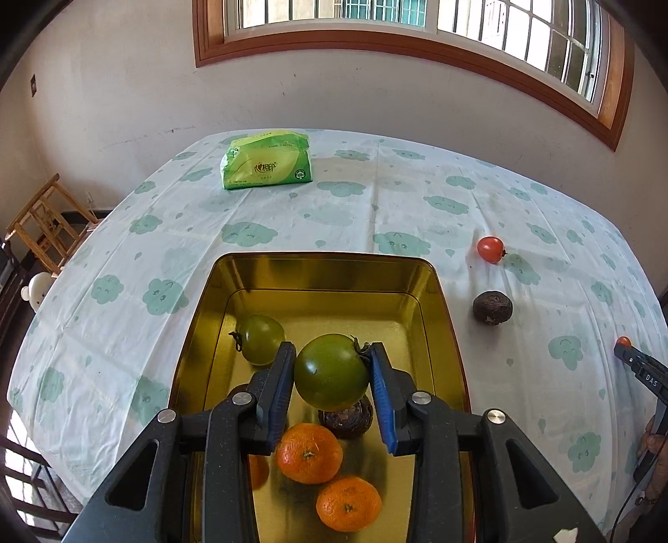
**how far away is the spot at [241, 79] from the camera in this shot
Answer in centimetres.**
around 61.3 centimetres

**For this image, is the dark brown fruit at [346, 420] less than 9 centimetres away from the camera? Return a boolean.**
false

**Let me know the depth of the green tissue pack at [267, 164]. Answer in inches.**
around 13.1 inches

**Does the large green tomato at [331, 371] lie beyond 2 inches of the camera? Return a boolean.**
true

